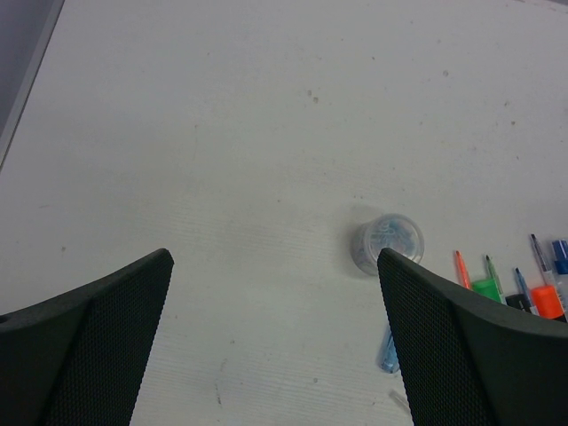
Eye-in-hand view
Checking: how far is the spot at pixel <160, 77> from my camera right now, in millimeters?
The depth is 394 millimeters.
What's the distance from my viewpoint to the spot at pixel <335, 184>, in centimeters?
Maybe 39.5 centimeters.
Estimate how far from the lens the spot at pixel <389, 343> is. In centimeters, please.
36.0 centimeters or so.
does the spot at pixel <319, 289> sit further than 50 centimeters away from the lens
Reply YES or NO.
NO
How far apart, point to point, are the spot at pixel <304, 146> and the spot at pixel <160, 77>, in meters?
Just about 0.184 meters.
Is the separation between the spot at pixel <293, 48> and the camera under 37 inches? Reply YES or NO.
YES
